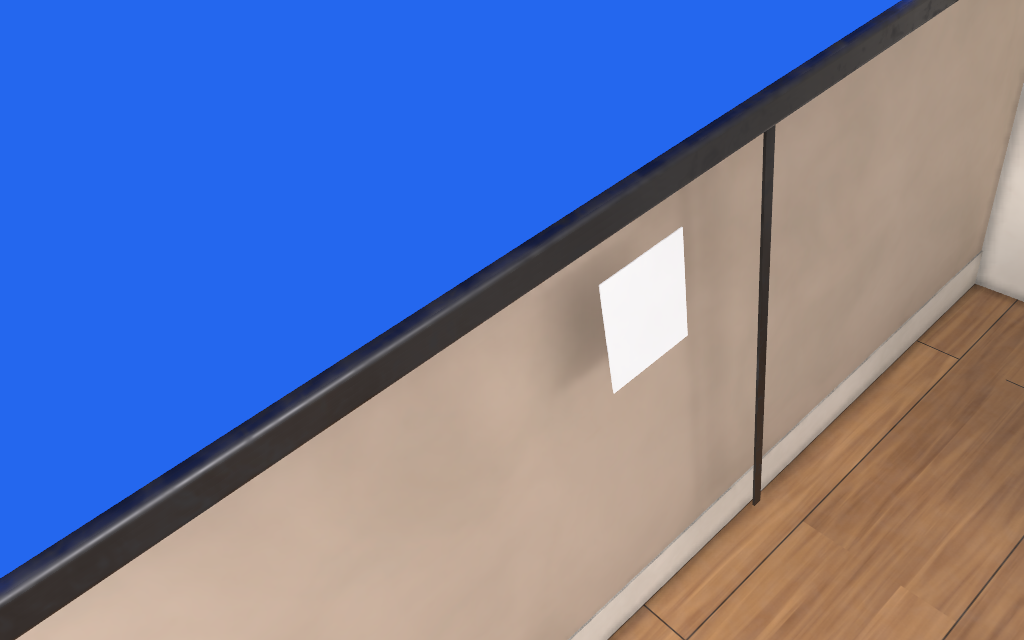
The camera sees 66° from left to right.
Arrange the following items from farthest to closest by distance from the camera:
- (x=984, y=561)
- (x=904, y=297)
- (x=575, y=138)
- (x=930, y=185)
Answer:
(x=904, y=297), (x=930, y=185), (x=984, y=561), (x=575, y=138)

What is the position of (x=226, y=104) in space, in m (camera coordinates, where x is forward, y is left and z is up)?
(0.590, 0.213, 0.161)

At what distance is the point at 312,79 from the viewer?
62.5 cm

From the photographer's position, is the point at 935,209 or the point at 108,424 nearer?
the point at 108,424

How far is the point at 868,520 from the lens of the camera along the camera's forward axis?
1970mm

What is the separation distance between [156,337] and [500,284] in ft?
1.112

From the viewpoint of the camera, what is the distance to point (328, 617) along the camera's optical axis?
1194 mm

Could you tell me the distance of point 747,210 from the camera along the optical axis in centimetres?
148.0

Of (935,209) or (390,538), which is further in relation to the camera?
(935,209)

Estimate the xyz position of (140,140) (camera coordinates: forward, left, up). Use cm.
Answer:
(56.2, 26.4, 12.7)

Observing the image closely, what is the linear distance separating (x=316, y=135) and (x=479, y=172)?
0.594 ft

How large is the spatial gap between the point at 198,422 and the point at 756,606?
5.094 ft

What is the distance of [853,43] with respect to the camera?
1.083 m

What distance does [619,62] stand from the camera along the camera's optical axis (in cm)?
83.6

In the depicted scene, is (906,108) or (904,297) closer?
(906,108)

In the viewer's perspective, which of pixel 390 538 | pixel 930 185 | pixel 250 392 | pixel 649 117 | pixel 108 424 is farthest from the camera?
pixel 930 185

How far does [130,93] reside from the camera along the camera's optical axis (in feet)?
1.788

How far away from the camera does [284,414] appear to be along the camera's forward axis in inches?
28.39

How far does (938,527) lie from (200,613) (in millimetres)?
1700

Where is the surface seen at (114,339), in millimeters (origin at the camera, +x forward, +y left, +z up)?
(610, 306, -15)

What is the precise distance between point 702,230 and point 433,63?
32.69 inches

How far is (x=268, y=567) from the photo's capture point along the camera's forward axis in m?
1.073

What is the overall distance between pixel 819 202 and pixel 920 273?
74.6cm
